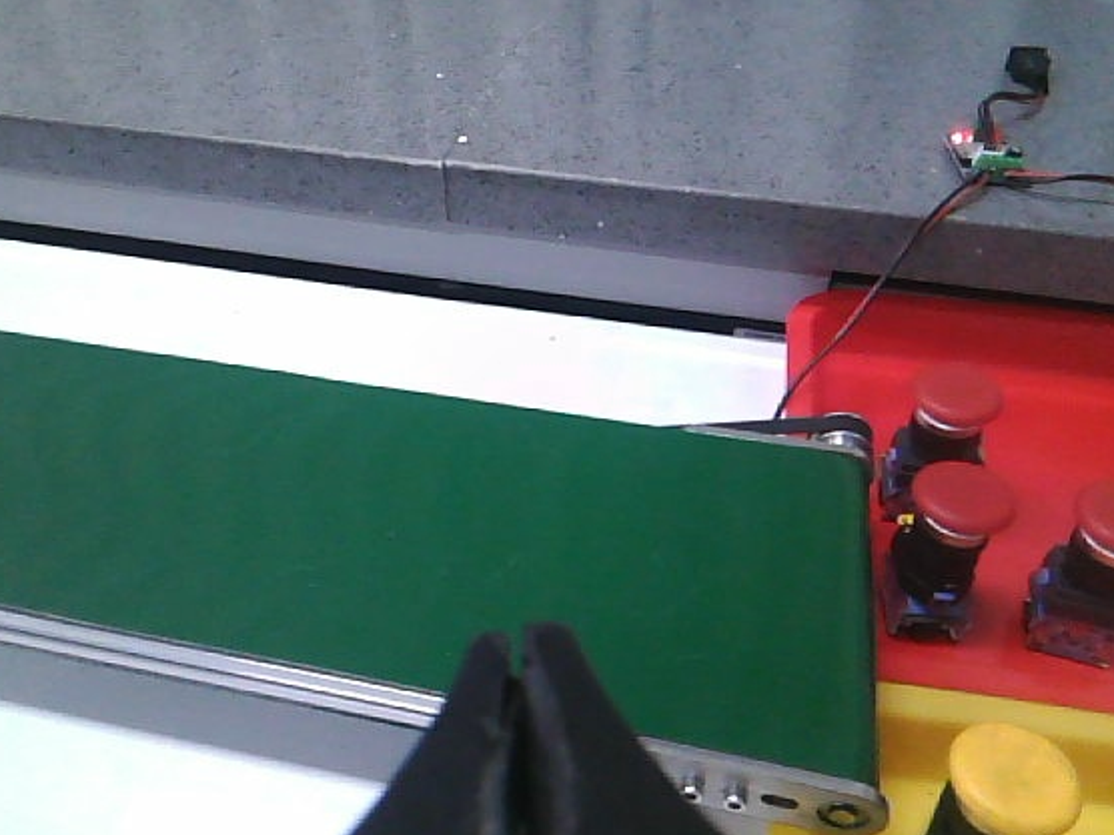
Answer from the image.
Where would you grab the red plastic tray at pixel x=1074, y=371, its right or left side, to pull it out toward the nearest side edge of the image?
right

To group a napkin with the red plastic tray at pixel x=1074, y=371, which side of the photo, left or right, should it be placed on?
right

